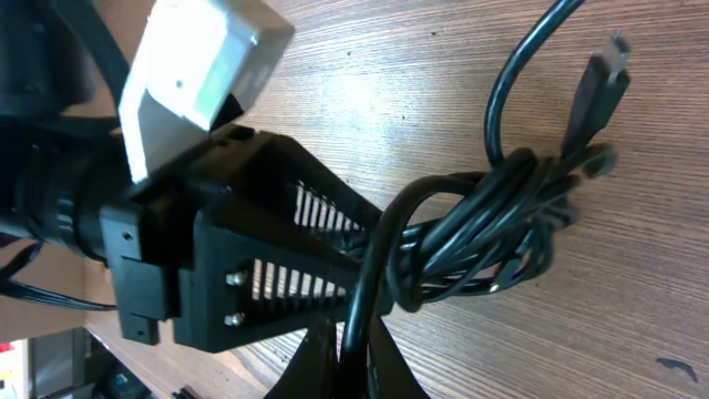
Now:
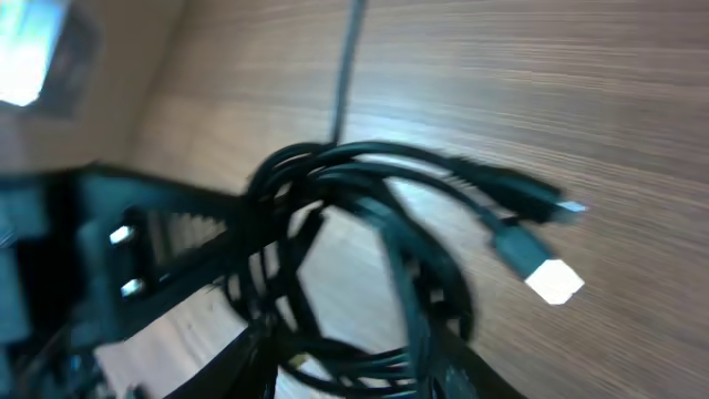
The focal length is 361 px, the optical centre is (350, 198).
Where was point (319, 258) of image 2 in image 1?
hidden
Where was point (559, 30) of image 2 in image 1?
out of view
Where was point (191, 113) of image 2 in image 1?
hidden
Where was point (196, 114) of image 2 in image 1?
hidden
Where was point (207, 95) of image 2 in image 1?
hidden
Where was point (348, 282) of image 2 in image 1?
hidden
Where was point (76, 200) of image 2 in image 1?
moved
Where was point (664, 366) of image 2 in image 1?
out of view
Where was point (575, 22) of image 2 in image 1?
out of view
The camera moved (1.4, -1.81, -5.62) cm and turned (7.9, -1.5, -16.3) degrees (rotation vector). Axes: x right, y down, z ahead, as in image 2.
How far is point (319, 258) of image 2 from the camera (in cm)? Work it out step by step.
Same point in image 1: hidden, so can't triangulate
Estimated depth ≈ 40.7 cm
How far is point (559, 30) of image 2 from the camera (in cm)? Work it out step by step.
Same point in image 1: out of view, so can't triangulate
Estimated depth ≈ 30.8 cm
